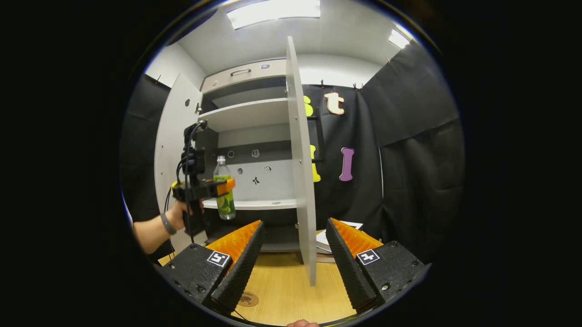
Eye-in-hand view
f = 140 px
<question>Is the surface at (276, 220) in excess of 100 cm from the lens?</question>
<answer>No.</answer>
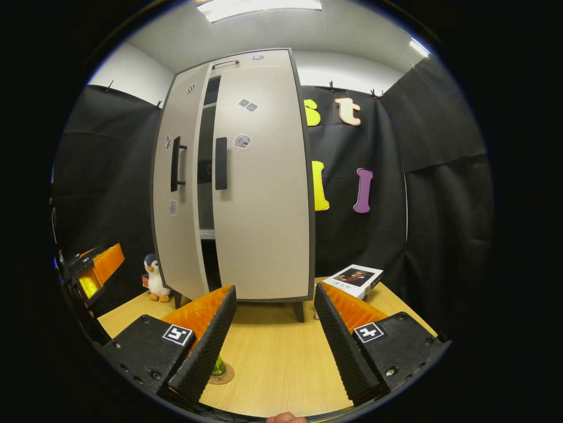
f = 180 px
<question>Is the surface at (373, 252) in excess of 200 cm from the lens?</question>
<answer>No.</answer>
